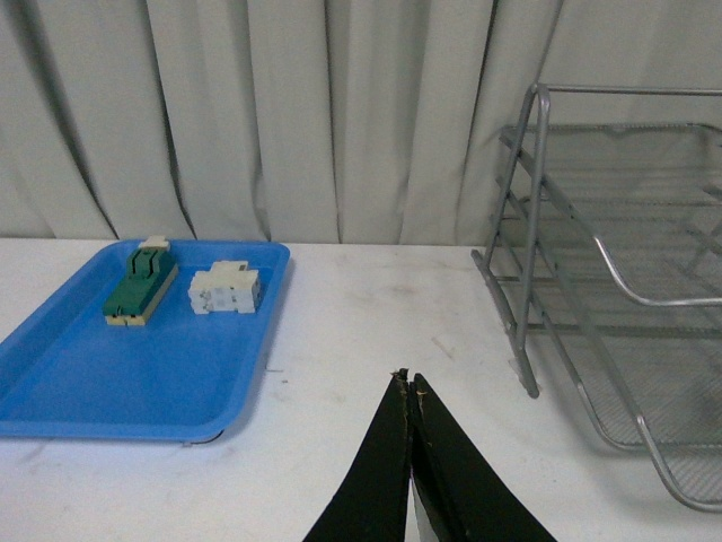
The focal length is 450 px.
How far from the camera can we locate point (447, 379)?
1.502 ft

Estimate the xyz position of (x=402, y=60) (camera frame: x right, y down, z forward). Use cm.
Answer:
(4.9, -25.4, 52.5)

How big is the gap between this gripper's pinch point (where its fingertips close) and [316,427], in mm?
327

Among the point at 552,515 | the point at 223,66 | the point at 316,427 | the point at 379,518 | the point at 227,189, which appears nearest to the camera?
the point at 379,518

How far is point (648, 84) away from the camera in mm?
536

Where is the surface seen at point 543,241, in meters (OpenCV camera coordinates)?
(0.173, -0.035, 0.426)

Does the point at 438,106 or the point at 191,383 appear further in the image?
the point at 438,106

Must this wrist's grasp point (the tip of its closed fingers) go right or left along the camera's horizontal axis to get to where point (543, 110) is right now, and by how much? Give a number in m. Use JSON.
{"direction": "right", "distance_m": 0.153}

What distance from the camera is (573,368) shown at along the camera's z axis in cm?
37.9

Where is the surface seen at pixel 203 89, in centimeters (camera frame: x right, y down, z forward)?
(-18.9, -22.5, 53.7)

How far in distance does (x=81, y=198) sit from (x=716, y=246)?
32.26 inches

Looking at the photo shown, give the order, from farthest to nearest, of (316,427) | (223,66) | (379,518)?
(223,66) → (316,427) → (379,518)

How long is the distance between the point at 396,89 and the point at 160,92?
28.7 centimetres

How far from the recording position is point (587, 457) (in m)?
0.39

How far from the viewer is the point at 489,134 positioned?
56.9cm

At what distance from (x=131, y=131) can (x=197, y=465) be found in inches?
16.77

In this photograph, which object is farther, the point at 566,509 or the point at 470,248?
the point at 470,248

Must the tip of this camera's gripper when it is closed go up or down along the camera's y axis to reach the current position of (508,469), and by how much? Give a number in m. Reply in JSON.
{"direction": "down", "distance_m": 0.139}

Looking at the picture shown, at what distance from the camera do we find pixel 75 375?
455 mm

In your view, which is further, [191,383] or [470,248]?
[470,248]

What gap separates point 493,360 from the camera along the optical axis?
1.585 ft

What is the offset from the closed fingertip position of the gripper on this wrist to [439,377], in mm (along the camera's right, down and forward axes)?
(72, 81, 359)

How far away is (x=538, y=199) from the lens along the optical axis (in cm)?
41.3

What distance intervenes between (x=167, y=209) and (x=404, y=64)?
0.38m

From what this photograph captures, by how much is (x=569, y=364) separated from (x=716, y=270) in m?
0.27

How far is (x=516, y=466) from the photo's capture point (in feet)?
1.24

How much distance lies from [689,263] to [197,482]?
588 mm
